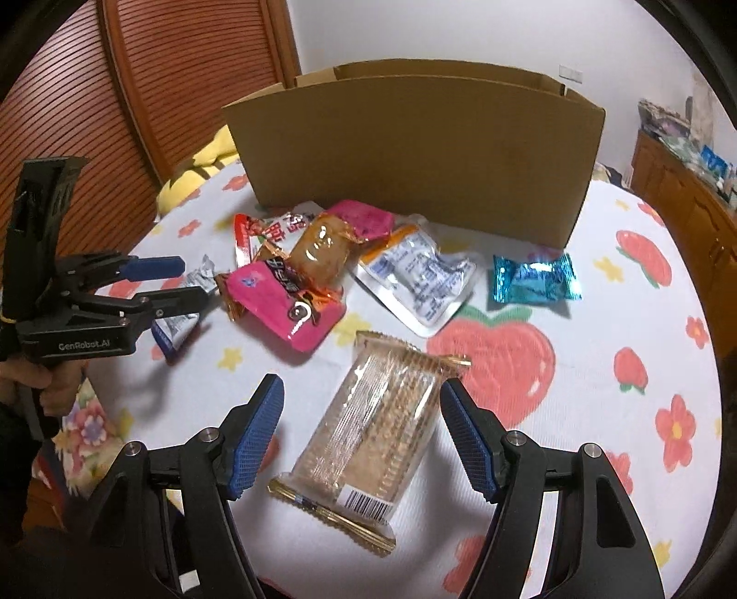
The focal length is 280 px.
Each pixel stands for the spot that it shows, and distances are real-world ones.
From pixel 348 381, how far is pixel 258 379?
6.4 cm

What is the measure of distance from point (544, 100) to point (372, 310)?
0.175 meters

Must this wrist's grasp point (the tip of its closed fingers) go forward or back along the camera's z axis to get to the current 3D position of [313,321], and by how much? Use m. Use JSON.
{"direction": "forward", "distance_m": 0.033}

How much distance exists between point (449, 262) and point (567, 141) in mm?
117

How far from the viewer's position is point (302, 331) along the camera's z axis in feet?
0.516

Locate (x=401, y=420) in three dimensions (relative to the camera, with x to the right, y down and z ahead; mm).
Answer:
(17, 49, 114)

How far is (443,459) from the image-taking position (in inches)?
4.64

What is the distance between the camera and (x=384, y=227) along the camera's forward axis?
0.622 feet

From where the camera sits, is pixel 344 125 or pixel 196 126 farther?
pixel 196 126

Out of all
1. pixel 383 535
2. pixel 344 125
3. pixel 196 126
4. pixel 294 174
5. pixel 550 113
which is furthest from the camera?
pixel 196 126

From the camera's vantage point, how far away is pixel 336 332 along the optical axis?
0.172 meters

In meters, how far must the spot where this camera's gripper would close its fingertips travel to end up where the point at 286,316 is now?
0.061

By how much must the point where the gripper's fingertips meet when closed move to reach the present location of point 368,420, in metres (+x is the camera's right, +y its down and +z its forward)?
(0.002, 0.013, -0.014)

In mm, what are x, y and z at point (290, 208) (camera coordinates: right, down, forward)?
(-72, -98, 271)

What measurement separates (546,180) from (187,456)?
234mm

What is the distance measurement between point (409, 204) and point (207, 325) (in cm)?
18.5

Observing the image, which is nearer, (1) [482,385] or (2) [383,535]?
(2) [383,535]

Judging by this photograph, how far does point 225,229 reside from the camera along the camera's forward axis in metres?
0.273

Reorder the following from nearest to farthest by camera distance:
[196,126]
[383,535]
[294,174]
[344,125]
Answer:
[383,535], [344,125], [294,174], [196,126]

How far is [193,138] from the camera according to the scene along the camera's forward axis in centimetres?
69.6

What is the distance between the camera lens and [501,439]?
0.072 meters

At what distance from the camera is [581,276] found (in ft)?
0.555

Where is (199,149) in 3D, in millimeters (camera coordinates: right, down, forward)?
(-545, -524, 736)

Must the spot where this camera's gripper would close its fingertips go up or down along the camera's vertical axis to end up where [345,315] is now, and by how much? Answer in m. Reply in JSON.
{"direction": "up", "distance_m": 0.030}

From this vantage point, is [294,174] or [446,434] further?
[294,174]

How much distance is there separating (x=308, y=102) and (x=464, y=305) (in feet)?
0.594

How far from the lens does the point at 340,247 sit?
182 millimetres
